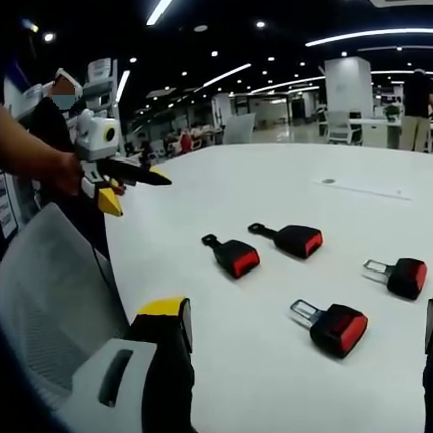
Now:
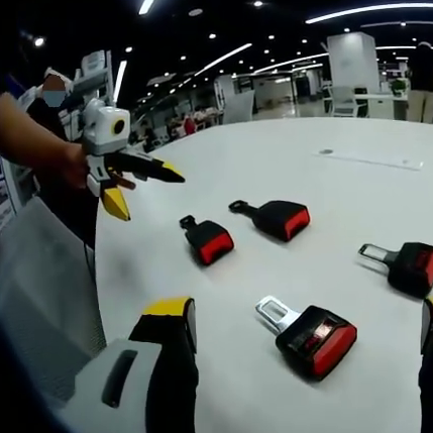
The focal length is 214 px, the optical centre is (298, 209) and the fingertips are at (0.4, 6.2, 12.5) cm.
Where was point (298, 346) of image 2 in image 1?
[329, 330]
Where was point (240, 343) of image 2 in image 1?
[276, 336]
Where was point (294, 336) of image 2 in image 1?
[324, 324]
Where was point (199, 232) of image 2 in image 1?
[226, 250]
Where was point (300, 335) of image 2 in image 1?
[329, 323]
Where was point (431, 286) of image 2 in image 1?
[419, 290]
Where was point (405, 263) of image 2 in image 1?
[399, 274]
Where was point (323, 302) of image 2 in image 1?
[342, 301]
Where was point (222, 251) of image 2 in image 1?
[250, 266]
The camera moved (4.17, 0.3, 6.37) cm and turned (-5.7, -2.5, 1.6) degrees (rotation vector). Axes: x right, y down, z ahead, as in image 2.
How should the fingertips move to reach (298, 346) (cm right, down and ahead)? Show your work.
Same point in image 1: (329, 330)
Lens distortion: too large to triangulate
Estimated depth ≈ 12.4 cm
Right of the camera ≈ 0.0 cm
Down from the camera ≈ 9.4 cm
From the fingertips = (right, down, depth) − fingertips = (0.0, 9.4, 12.4) − (0.4, 6.2, 12.5) = (-0.4, 3.2, -0.1) cm
Would the fingertips close on that exact spot? no
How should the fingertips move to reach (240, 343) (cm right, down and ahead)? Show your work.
Same point in image 1: (276, 336)
Lens distortion: too large to triangulate
Estimated depth ≈ 15.9 cm
Right of the camera ≈ -5.2 cm
Down from the camera ≈ 12.1 cm
From the fingertips = (right, down, depth) − fingertips = (-5.2, 12.1, 15.9) − (0.4, 6.2, 12.5) = (-5.6, 5.9, 3.4) cm
Would the fingertips close on that exact spot? no
